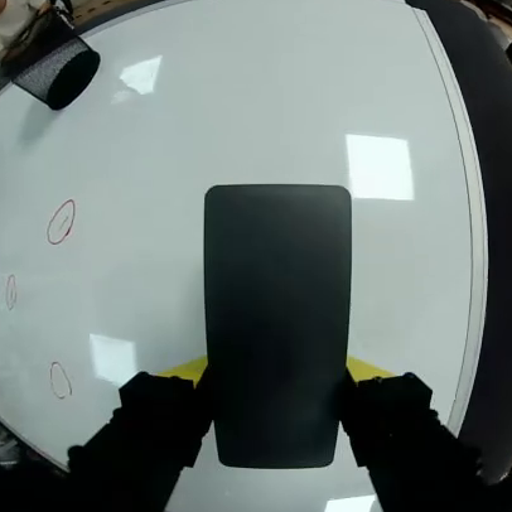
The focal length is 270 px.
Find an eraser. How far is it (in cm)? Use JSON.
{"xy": [275, 308], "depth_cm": 8.7}
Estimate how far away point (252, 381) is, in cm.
8.8
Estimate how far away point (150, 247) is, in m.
0.173
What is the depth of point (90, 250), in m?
0.177
